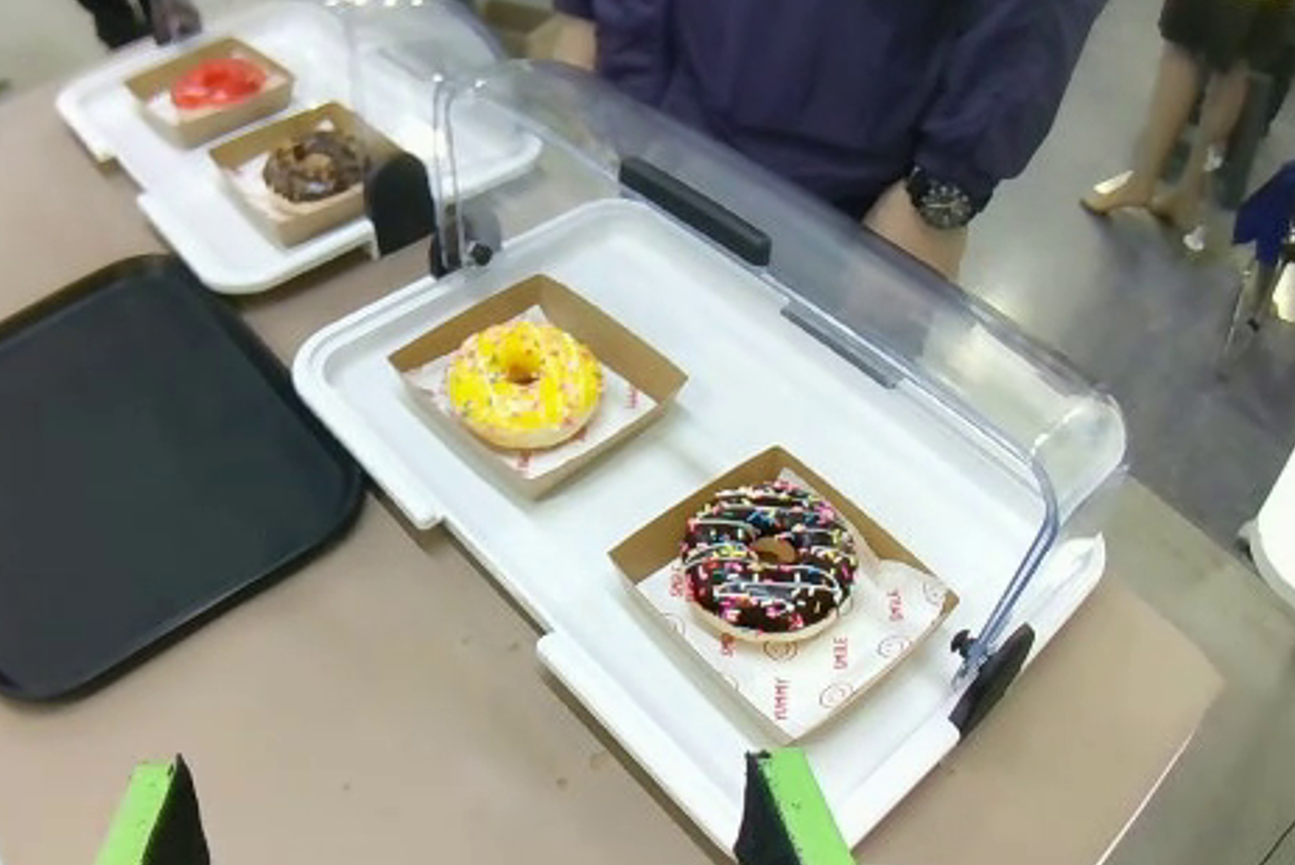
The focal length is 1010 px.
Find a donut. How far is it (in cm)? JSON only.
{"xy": [767, 552], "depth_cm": 51.1}
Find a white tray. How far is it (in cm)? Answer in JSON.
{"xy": [630, 258], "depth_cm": 73.7}
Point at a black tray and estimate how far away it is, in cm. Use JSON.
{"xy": [121, 468], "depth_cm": 61.7}
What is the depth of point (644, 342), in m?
0.633
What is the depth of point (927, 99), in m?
0.757
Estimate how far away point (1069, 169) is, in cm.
243.9
